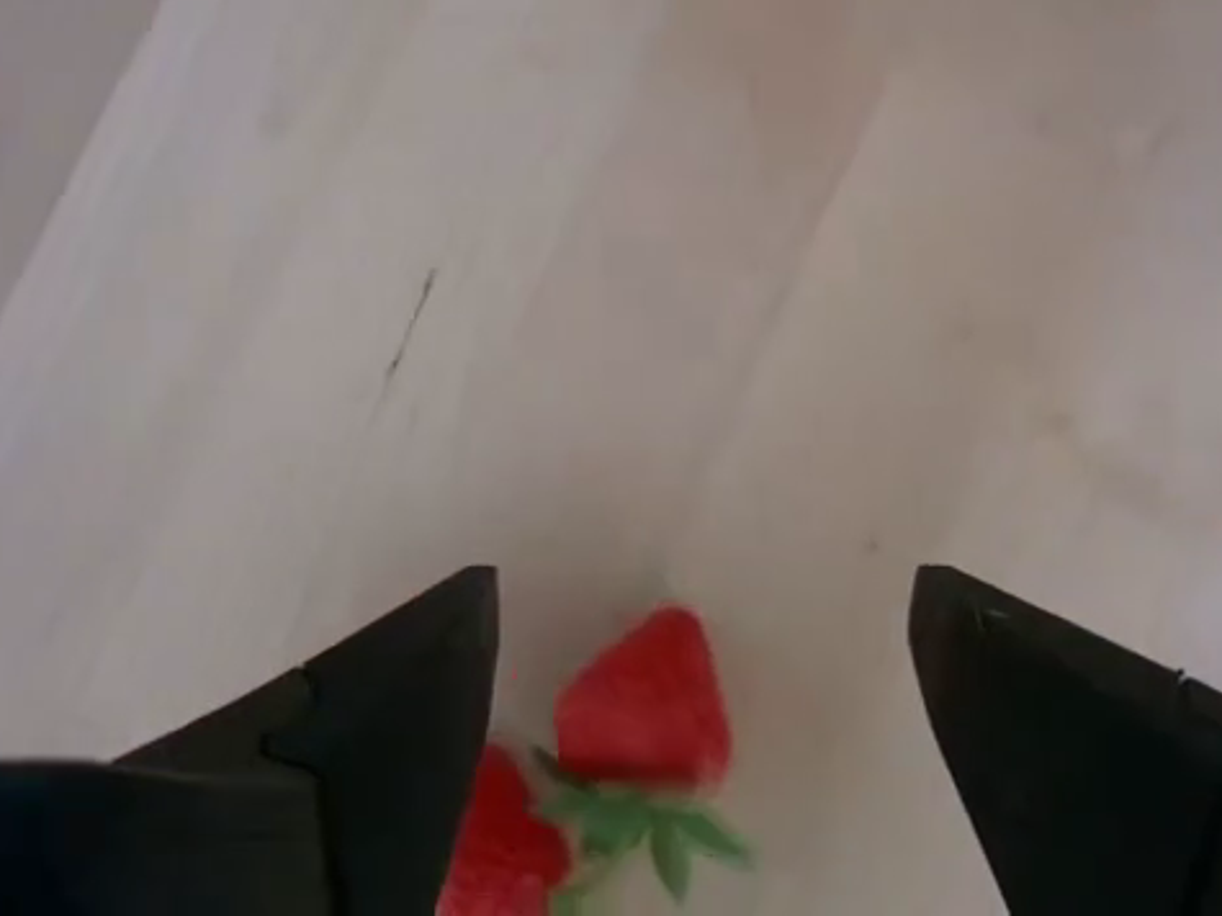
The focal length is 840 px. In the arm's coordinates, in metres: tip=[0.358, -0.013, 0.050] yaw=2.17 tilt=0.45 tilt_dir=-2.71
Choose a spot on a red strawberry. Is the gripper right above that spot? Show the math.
Red strawberry: at (641, 726)
Going straight down, the gripper lands at: (637, 588)
Gap right in the image ≈ -0.002 m
Gap up in the image ≈ -0.021 m
Image right, in the arm's axes = (cos(yaw), sin(yaw)) = (cos(2.17), sin(2.17)) = (-0.564, 0.826)
Image up, in the arm's axes = (-sin(yaw), cos(yaw)) = (-0.826, -0.564)
Move = gap right × image right + gap up × image up = -0.002 × (-0.564, 0.826) + (-0.021) × (-0.826, -0.564) = (0.018, 0.010) m
Goal = tip + move = (0.358, -0.013) + (0.018, 0.010) = (0.376, -0.003) m
Distance to move = √(0.018² + 0.010²) = 0.021 m
Lined up (within 0.02 m)? 0.021 ≥ 0.02, so no
